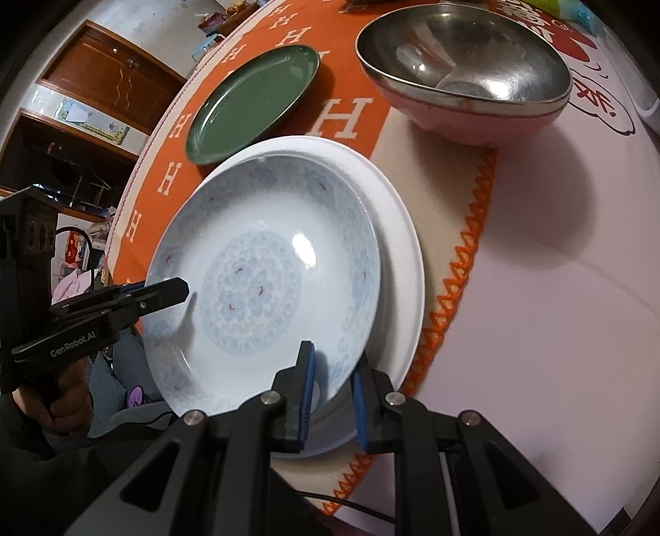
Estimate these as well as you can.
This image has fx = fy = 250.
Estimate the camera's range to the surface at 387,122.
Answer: 15.8 cm
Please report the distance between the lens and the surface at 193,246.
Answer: 17.8 cm
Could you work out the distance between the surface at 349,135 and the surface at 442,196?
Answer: 8.7 cm
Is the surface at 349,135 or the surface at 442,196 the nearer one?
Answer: The surface at 442,196
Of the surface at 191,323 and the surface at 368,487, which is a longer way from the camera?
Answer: The surface at 191,323
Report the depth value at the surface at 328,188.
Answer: 13.2 cm
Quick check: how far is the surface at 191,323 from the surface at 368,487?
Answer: 17.6 cm
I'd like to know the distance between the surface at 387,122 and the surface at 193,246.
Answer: 17.8 cm
